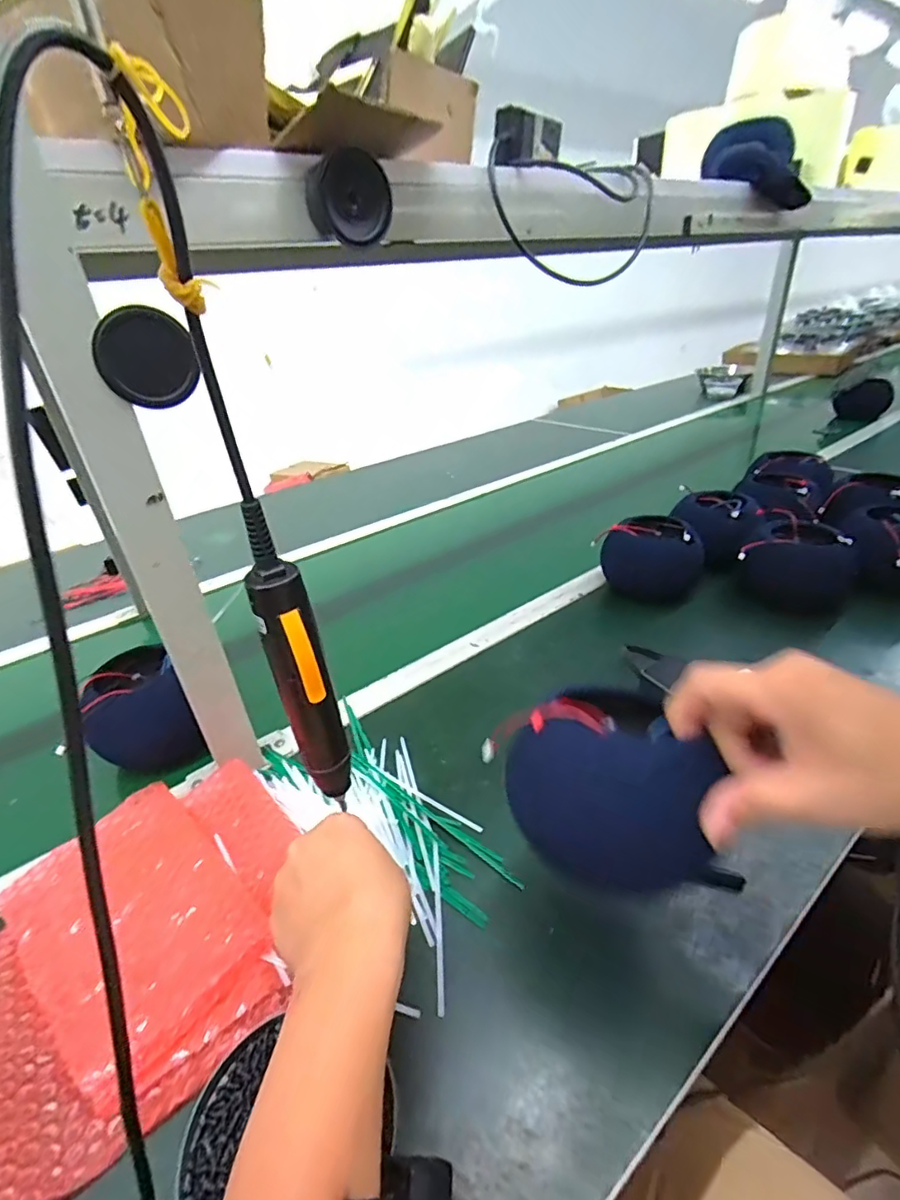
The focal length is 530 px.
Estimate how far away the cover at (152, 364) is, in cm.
34.9
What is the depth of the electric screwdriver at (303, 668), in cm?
32.4
